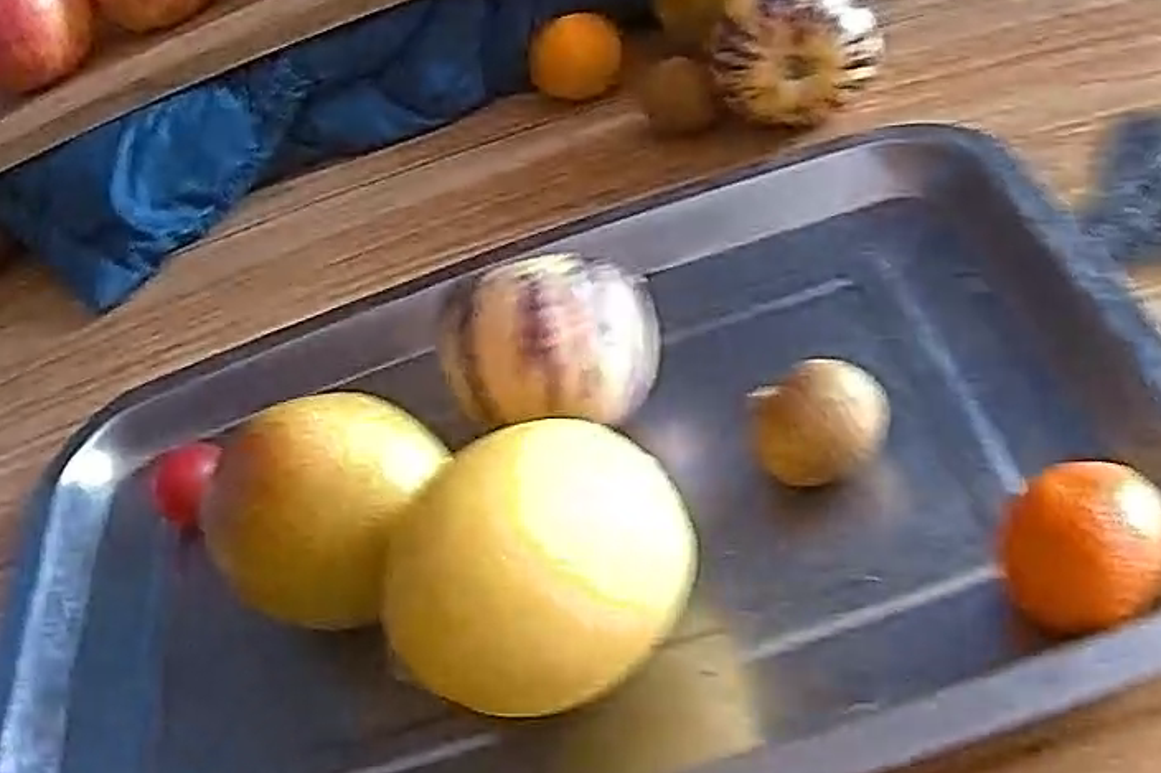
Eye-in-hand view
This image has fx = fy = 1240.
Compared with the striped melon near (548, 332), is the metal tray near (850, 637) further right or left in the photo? right
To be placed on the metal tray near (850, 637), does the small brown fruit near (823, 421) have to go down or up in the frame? down
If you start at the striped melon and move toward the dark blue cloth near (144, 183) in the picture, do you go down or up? up
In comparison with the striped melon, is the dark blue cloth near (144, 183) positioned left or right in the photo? left
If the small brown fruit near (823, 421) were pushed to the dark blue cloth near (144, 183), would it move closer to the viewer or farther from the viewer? farther
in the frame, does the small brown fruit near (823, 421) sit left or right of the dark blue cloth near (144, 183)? right
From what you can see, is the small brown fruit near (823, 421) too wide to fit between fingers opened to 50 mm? no
